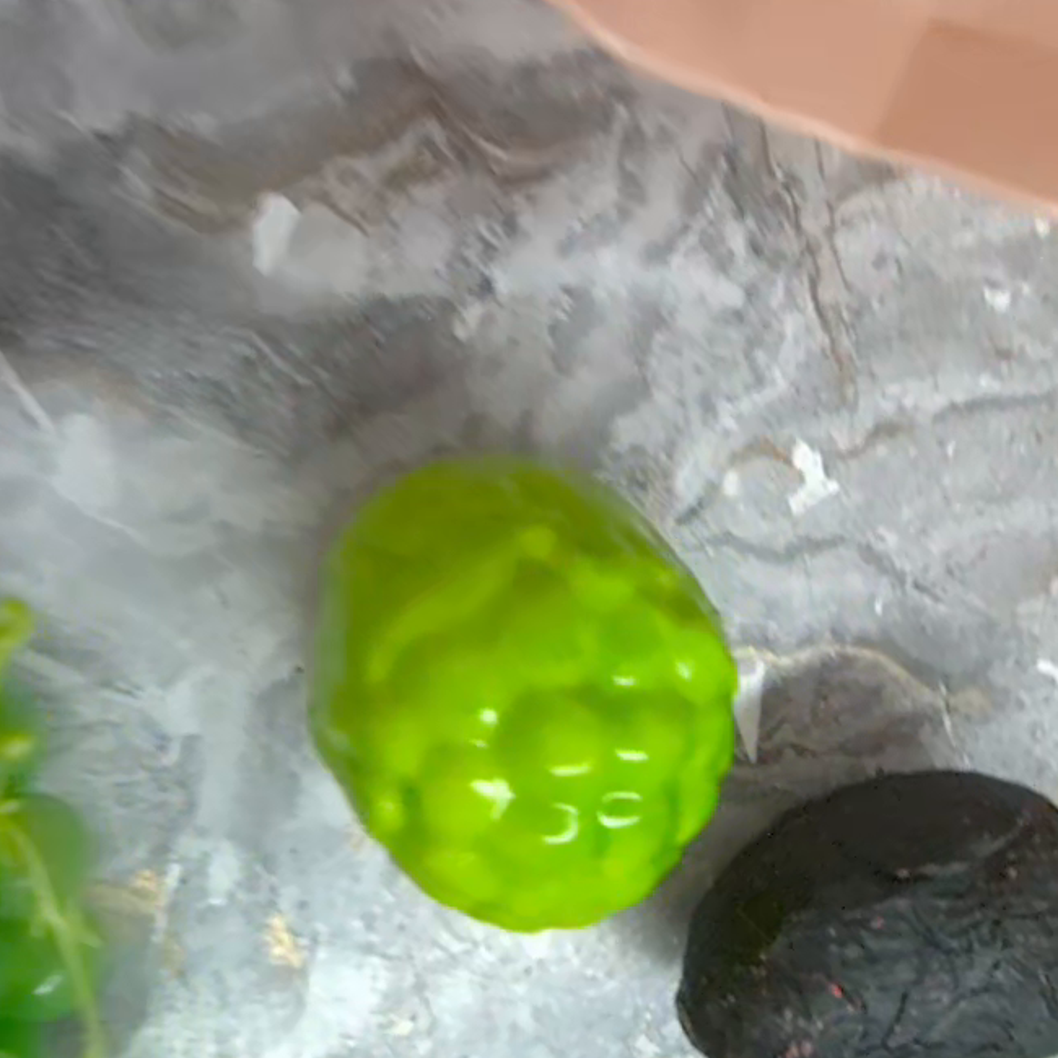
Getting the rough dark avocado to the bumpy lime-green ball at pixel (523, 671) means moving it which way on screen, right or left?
Left.
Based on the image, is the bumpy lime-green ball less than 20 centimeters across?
Yes.
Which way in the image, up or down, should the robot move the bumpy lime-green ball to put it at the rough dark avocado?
Down.
